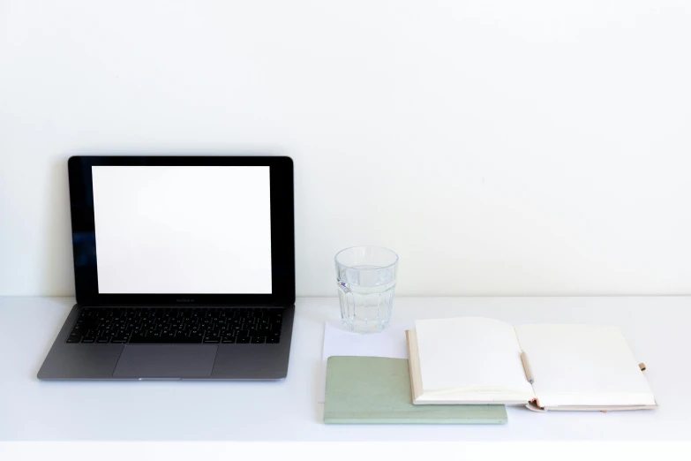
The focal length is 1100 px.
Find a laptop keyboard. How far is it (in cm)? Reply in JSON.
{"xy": [176, 325], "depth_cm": 139.0}
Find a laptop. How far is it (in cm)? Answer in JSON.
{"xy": [179, 269], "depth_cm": 143.3}
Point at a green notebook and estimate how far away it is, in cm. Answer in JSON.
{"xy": [387, 396], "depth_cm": 124.6}
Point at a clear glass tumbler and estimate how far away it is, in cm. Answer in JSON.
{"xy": [366, 287], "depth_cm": 138.6}
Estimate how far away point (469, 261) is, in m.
1.475
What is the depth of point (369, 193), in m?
1.437
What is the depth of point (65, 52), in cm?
137.2
